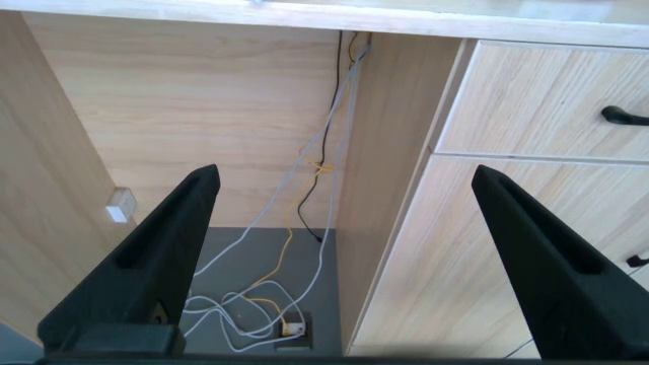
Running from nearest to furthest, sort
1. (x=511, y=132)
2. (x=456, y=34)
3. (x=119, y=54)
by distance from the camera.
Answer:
(x=456, y=34) → (x=511, y=132) → (x=119, y=54)

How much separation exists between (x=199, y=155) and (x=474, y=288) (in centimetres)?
81.6

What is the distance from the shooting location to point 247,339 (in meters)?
1.05

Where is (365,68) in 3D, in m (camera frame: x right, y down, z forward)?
(0.085, -0.274, 0.748)

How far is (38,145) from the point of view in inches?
31.56

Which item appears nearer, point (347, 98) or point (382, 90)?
point (382, 90)

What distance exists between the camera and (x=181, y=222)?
0.10 meters

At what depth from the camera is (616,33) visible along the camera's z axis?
285mm

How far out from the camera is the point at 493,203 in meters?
0.12

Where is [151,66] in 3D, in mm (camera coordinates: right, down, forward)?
(-422, -311, 831)

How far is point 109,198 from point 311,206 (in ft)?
2.10

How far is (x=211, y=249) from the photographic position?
1224 mm

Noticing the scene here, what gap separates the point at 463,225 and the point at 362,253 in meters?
0.29

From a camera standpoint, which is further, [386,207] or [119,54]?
[119,54]

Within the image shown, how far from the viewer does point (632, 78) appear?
318mm

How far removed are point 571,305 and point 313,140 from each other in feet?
3.06

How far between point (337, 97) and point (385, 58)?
0.31 meters

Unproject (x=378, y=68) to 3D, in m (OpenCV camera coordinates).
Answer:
(0.096, -0.232, 0.633)

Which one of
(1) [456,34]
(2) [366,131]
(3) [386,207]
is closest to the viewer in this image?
(1) [456,34]

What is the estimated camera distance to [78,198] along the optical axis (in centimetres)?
93.9

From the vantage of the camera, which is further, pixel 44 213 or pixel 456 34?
pixel 44 213

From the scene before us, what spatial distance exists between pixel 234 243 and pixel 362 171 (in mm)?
663

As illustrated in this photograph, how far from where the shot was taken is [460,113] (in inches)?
13.30
